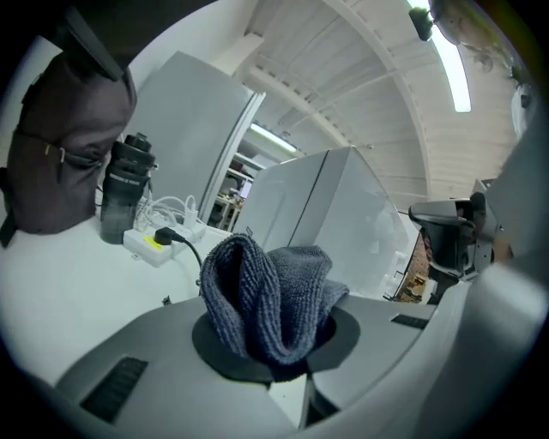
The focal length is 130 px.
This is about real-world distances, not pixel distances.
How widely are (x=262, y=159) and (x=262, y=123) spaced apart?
5.273 feet

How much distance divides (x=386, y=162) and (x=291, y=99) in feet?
8.052

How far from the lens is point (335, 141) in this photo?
228.9 cm

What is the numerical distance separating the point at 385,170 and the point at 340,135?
1.543 metres

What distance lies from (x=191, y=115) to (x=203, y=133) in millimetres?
105

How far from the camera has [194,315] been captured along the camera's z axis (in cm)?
6.2

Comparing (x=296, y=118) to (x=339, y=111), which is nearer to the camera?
(x=339, y=111)

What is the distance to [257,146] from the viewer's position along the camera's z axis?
11.527 ft

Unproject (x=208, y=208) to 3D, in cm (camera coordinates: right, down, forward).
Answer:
(-30.9, -4.0, 59.1)

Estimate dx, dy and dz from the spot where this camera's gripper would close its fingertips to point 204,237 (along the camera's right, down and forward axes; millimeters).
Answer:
(-234, 14, 296)

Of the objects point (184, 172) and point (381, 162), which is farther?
point (381, 162)

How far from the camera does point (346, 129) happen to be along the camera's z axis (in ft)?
6.693

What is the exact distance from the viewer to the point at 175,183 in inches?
19.70

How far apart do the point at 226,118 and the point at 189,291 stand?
2.307ft

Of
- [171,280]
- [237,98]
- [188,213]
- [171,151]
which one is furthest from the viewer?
[237,98]

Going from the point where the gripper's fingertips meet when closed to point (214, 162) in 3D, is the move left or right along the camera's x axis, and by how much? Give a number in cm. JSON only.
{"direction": "left", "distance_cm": 28.1}

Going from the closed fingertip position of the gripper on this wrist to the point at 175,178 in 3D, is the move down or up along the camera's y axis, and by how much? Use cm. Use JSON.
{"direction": "up", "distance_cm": 22.7}

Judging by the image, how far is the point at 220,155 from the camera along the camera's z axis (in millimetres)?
570

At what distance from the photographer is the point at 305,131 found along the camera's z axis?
2.681 m

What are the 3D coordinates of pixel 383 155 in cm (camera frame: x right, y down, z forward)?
(239.8, -133.0, 213.2)

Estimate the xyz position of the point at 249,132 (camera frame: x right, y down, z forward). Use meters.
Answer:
(-0.646, -2.434, 3.308)

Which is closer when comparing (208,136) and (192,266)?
(192,266)

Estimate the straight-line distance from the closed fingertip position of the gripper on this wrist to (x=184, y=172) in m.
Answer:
0.623

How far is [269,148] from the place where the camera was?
3.663 meters

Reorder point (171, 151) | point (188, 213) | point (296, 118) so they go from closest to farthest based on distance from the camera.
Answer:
point (188, 213) < point (171, 151) < point (296, 118)

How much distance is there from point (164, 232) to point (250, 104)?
72.6 centimetres

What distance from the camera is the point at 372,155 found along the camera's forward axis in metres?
2.327
